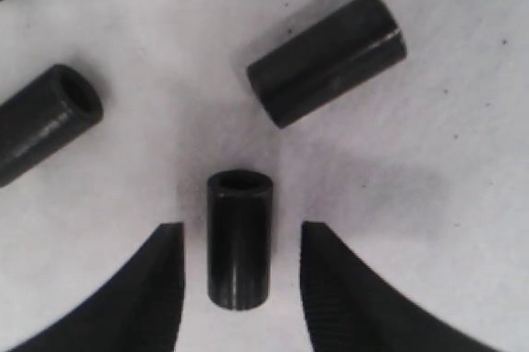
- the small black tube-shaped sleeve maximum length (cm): 3.9
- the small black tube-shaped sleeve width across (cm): 1.7
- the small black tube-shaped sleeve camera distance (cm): 12.0
